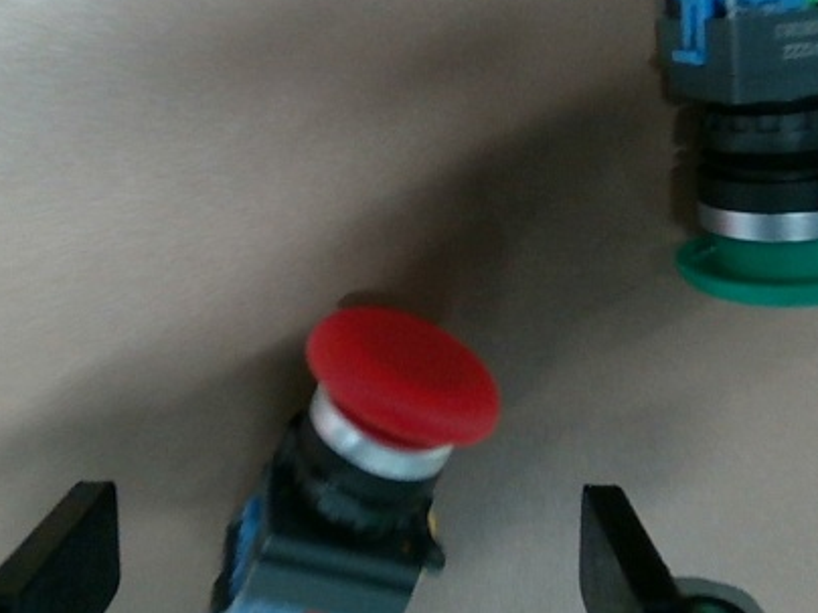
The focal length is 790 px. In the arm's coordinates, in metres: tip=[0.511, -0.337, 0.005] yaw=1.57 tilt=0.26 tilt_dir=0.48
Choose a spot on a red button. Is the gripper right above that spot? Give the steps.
Red button: at (391, 401)
Going straight down, the gripper lands at: (351, 501)
Error right in the picture: about 0.008 m
Error up in the picture: about 0.030 m
Picture right, in the arm's axes = (cos(yaw), sin(yaw)) = (cos(1.57), sin(1.57)) = (0.001, 1.000)
Picture up, in the arm's axes = (-sin(yaw), cos(yaw)) = (-1.000, 0.001)
Move = error right * picture right + error up * picture up = 0.008 * (0.001, 1.000) + 0.030 * (-1.000, 0.001) = (-0.030, 0.008) m
Target = tip + move = (0.511, -0.337) + (-0.030, 0.008) = (0.481, -0.329) m
Distance to move = sqrt((-0.030)^2 + 0.008^2) = 0.031 m
Lined up (within 0.02 m)? 0.031 >= 0.02, so no
